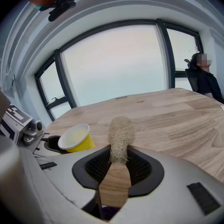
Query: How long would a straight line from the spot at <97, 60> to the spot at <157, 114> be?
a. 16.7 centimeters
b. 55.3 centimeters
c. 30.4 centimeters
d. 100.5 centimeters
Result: d. 100.5 centimeters
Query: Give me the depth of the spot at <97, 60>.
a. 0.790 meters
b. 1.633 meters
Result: a. 0.790 meters
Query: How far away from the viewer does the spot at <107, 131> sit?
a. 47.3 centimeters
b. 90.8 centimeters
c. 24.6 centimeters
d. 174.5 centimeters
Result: c. 24.6 centimeters
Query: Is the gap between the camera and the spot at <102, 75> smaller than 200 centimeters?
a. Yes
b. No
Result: a. Yes
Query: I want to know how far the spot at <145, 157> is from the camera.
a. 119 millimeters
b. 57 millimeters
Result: b. 57 millimeters
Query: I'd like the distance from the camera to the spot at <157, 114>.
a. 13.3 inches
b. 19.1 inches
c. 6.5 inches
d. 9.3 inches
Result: d. 9.3 inches
